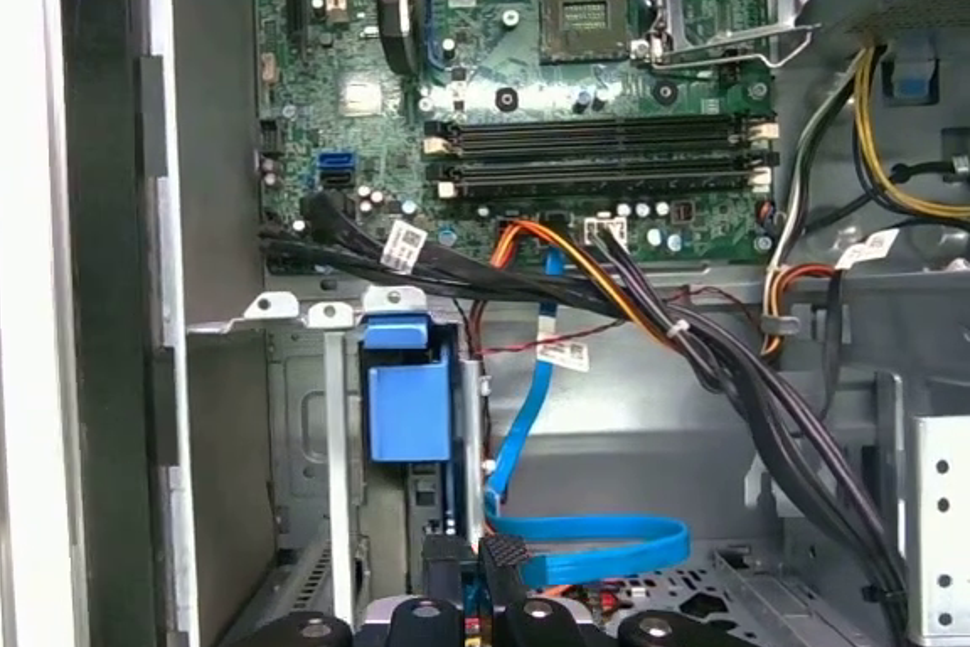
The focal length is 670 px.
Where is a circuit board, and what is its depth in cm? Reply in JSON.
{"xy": [526, 7], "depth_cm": 32.0}
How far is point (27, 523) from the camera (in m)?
0.356
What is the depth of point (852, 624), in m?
0.264
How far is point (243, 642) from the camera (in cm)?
10.4
